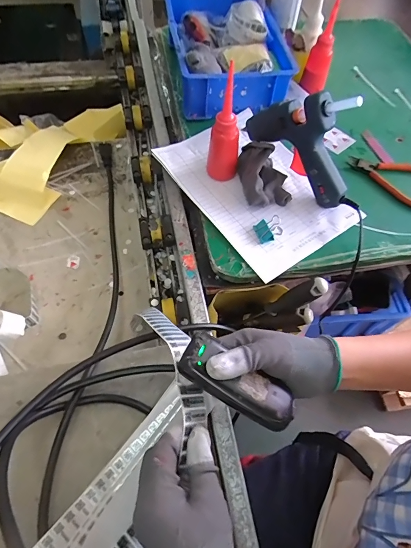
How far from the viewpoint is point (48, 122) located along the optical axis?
88.5cm

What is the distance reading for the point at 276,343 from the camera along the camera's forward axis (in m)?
0.306

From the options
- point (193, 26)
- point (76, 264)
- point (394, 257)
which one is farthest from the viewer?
point (193, 26)

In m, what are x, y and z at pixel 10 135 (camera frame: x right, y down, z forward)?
(-0.486, -0.345, 0.862)

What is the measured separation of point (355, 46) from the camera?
0.718 m

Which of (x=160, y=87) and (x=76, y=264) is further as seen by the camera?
(x=160, y=87)

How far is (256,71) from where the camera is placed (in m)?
0.567

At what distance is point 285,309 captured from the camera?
1.613ft

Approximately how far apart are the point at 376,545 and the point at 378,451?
0.616ft

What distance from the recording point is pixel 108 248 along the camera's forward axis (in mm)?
589

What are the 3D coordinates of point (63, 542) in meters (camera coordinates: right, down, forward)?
(-0.131, 0.249, 0.314)

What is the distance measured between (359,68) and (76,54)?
1484 millimetres

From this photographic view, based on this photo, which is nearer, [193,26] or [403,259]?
[403,259]

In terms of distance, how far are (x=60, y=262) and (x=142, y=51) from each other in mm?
532

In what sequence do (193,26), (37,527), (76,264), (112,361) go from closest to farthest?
(37,527), (112,361), (76,264), (193,26)

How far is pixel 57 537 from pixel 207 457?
17.1 centimetres

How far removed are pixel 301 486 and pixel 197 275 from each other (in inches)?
12.94

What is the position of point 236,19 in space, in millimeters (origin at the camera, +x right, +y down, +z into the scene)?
(62, -499, 661)

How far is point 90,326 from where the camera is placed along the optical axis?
20.43 inches

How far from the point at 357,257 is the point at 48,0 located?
1461 mm

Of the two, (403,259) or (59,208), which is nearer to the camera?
(403,259)

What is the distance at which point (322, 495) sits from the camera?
1.444 ft

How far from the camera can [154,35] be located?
0.826 m
